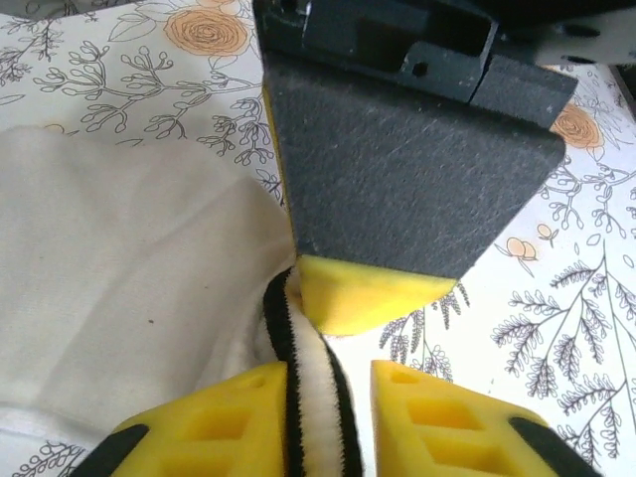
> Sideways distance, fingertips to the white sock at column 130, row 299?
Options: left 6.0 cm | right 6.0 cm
left 6.0 cm
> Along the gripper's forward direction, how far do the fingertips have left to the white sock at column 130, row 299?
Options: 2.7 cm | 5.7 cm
2.7 cm
